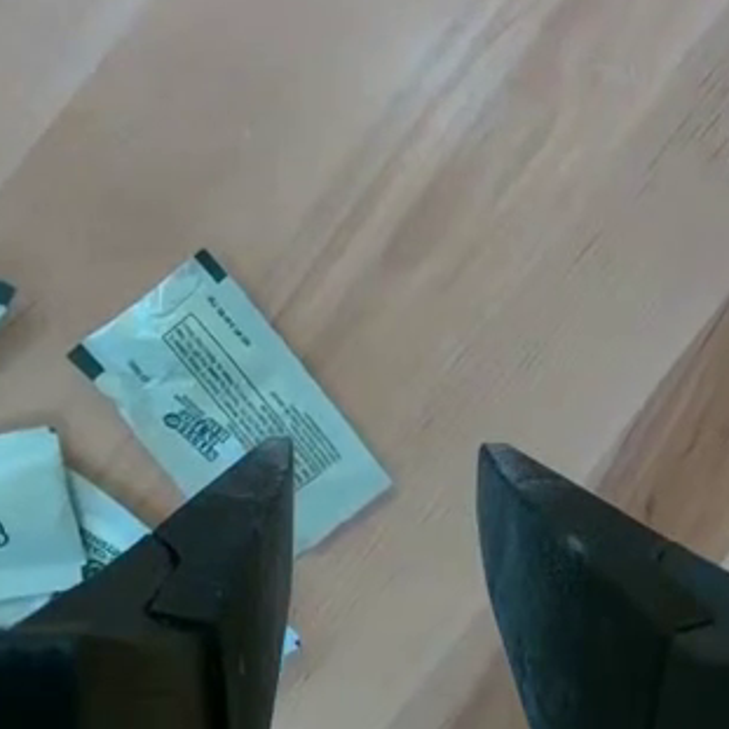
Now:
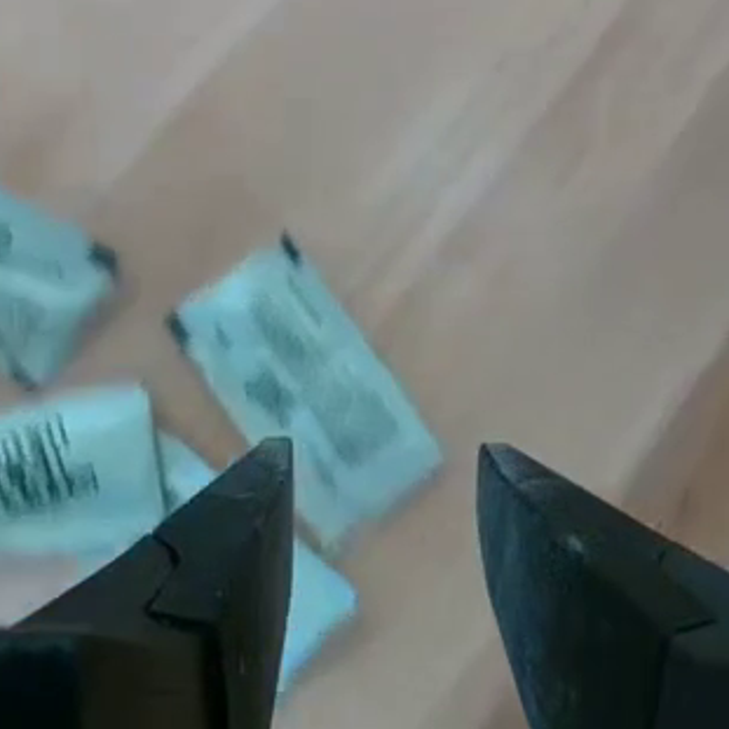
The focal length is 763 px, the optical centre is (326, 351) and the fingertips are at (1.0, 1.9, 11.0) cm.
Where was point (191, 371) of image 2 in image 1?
[103, 408]
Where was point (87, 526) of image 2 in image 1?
[1, 578]
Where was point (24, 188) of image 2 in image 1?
out of view
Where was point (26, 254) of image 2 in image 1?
out of view
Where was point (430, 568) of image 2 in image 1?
[380, 591]
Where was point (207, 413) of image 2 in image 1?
[125, 452]
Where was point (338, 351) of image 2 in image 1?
[269, 375]
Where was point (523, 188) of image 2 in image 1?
[479, 172]
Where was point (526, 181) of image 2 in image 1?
[481, 165]
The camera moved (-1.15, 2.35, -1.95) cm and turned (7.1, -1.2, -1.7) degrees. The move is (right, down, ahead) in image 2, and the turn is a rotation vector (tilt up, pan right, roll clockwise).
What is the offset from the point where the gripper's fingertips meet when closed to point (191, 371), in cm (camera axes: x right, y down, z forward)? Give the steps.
Match in image 1: (103, 408)
Lens distortion: small
With the camera's turn undone = (103, 408) rotated by (-7.1, 1.2, 1.7) degrees = (114, 497)
Parallax in y = 497 - 371 = 126 px
Pixels from centre = 497 - 351 = 146 px
Depth = (focal length × move down - pixels from centre × move ahead) / parallax = (763 × 2.35 - 146 × (-1.95)) / 126 = (1793.05 - (-284.7)) / 126 = 2077.75 / 126 = 16.5 cm
Right of the camera = (x - centre x) × depth / focal length = (191 - 326) × 16.5 / 763 = -2.9 cm
Down from the camera = (y - centre y) × depth / focal length = (371 - 351) × 16.5 / 763 = 0.4 cm
Offset = (right, down, depth) - fingertips = (-2.9, 0.4, 16.5) - (1.0, 1.9, 11.0) = (-3.9, -1.5, 5.5) cm
If I closed now, would that point be between the fingertips? no
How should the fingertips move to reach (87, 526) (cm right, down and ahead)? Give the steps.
Match in image 1: (1, 578)
Lens distortion: small
With the camera's turn undone = (1, 578) rotated by (-7.1, 1.2, 1.7) degrees = (-3, 673)
Parallax in y = 673 - 526 = 147 px
Pixels from centre = 673 - 351 = 322 px
Depth = (focal length × move down - pixels from centre × move ahead) / parallax = (763 × 2.35 - 322 × (-1.95)) / 147 = (1793.05 - (-627.9)) / 147 = 2420.95 / 147 = 16.5 cm
Right of the camera = (x - centre x) × depth / focal length = (87 - 326) × 16.5 / 763 = -5.2 cm
Down from the camera = (y - centre y) × depth / focal length = (526 - 351) × 16.5 / 763 = 3.8 cm
Offset = (right, down, depth) - fingertips = (-5.2, 3.8, 16.5) - (1.0, 1.9, 11.0) = (-6.2, 1.9, 5.5) cm
If I closed now, would that point be between the fingertips? no
